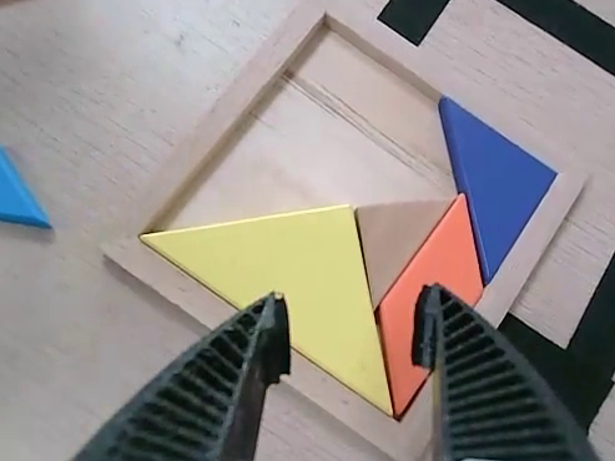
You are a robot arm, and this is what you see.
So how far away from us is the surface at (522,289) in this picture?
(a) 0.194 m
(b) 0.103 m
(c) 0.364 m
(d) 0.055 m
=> (a)
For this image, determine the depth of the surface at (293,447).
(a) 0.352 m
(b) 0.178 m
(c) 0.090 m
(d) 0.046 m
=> (b)
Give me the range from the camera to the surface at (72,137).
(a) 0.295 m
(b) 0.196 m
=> (b)
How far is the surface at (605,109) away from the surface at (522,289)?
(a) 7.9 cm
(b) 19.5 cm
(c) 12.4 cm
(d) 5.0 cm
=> (a)
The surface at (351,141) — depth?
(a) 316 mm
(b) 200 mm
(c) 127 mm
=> (b)
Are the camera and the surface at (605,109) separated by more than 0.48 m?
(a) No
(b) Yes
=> (a)
